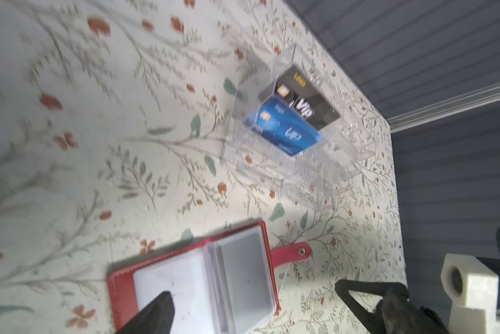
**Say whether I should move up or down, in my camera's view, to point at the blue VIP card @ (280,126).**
up

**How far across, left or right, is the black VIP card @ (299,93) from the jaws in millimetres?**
24 mm right

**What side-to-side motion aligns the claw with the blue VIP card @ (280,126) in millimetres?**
4 mm right

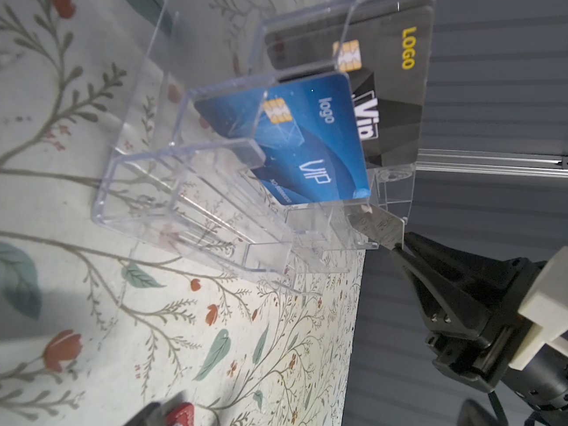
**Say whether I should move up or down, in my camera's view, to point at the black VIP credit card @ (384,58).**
up

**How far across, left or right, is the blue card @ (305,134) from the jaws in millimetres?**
2 mm left

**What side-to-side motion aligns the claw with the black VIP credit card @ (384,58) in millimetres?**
26 mm right

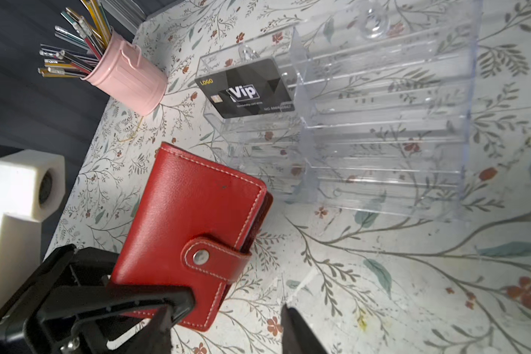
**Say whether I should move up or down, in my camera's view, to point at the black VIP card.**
up

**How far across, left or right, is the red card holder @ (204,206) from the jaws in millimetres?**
16 mm left

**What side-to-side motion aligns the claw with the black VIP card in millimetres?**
12 mm right

